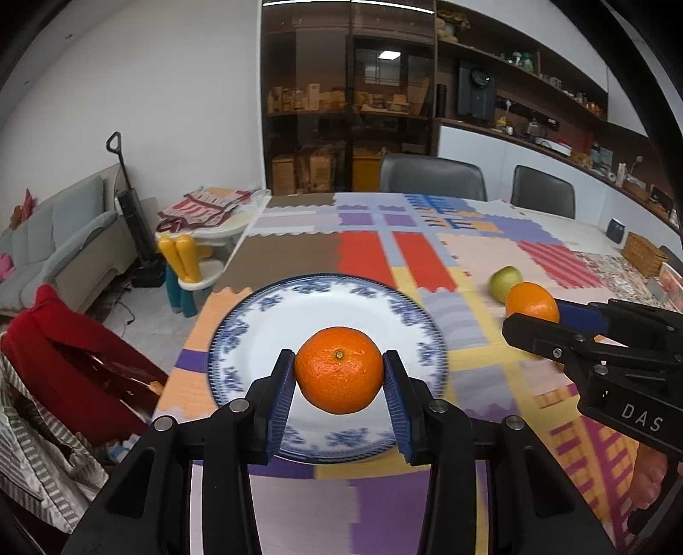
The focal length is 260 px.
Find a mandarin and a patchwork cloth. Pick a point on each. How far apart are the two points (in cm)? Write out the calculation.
Mandarin: pixel (337, 365), depth ≈ 10.2 cm
Patchwork cloth: pixel (437, 249), depth ≈ 41.5 cm
Gap in the image plane ≈ 19.4 cm
Depth gap = 41.5 - 10.2 = 31.3 cm
Straight-line distance = sqrt(gap in the image plane^2 + depth gap^2) = sqrt(19.4^2 + 31.3^2) = 36.8 cm
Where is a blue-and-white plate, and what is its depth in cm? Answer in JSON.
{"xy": [278, 316], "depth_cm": 27.4}
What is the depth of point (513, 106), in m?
1.150
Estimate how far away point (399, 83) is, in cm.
108.6
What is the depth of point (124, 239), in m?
1.446
